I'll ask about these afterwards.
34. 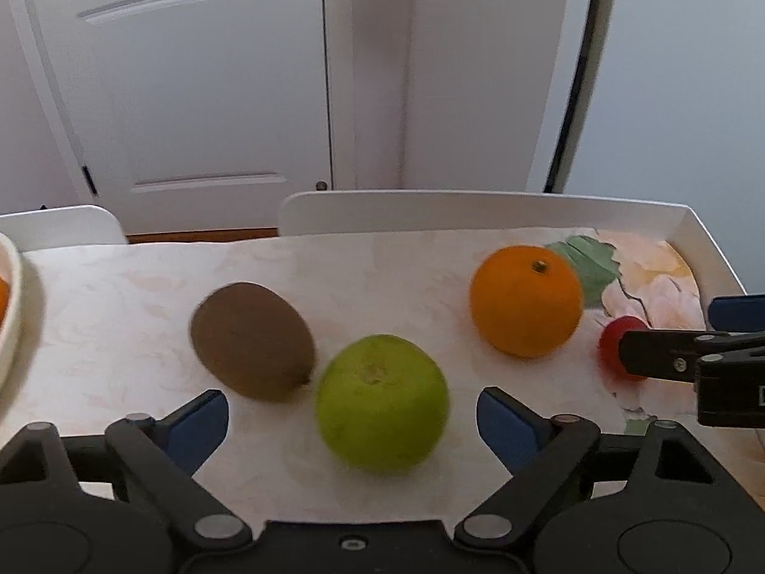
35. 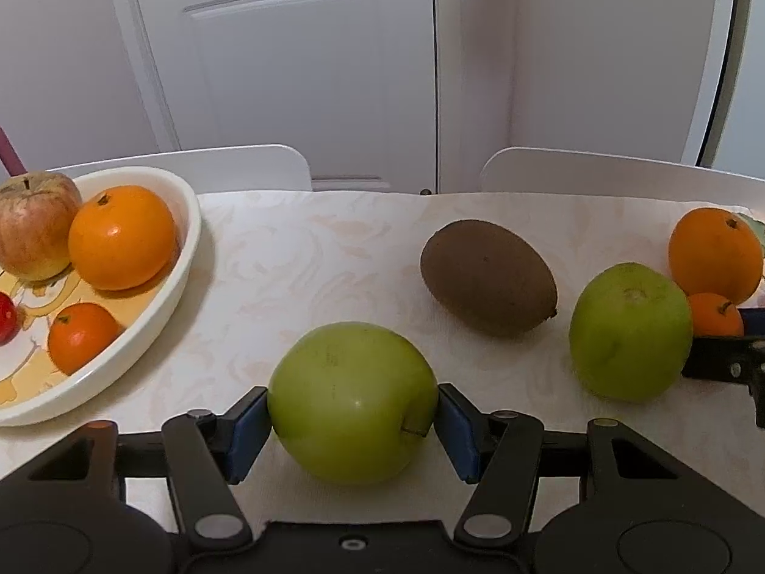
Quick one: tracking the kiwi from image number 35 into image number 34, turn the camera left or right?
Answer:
left
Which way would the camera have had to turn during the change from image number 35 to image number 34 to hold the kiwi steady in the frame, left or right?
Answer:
left
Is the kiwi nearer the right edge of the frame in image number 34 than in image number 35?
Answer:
no
